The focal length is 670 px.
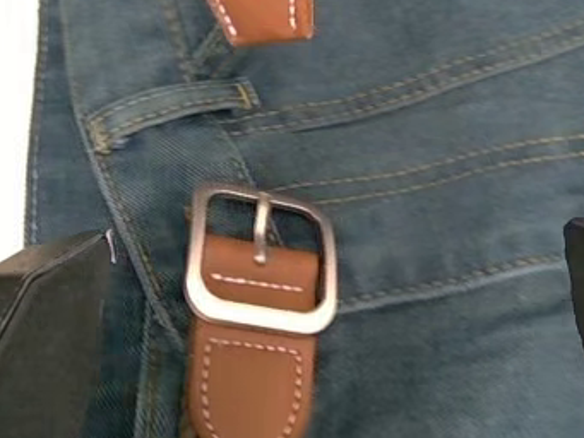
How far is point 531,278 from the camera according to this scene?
0.565 ft

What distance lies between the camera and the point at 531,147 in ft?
0.626

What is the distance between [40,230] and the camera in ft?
0.594

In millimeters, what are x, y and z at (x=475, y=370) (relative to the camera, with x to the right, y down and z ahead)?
(45, 37, 167)

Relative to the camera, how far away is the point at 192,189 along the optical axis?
0.570 ft

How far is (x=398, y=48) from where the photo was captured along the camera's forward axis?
20.6 cm

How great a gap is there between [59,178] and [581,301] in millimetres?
139

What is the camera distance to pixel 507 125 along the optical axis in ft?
0.637

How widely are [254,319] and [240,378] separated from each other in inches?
0.51

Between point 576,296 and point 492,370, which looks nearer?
point 576,296

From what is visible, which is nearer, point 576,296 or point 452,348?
point 576,296

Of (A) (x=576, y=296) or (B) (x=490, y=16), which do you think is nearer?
(A) (x=576, y=296)

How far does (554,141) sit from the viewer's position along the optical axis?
0.629 ft

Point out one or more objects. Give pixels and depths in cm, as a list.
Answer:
- buckle [259, 260]: 15.5 cm

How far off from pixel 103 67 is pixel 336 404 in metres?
0.114

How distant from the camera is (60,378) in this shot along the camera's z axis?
0.082m

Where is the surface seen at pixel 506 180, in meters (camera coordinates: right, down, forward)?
(0.060, -0.011, 0.187)

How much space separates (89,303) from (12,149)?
11.7 cm
